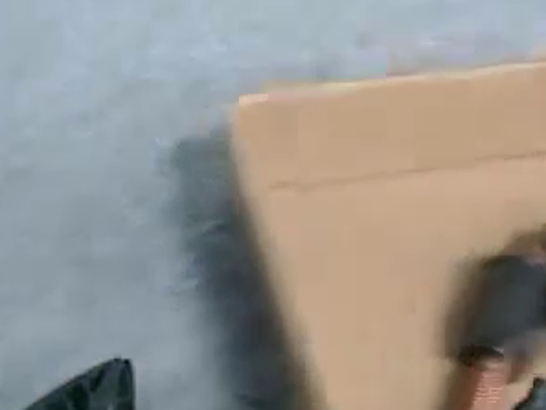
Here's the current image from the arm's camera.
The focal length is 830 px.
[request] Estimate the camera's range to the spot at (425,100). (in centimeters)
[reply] 27.4
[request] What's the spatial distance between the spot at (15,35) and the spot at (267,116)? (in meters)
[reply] 0.143
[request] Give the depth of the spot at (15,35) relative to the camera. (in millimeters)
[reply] 346
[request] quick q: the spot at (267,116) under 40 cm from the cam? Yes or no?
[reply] Yes
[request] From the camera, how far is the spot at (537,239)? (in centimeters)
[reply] 27.3
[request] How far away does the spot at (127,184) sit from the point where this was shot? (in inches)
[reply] 11.2
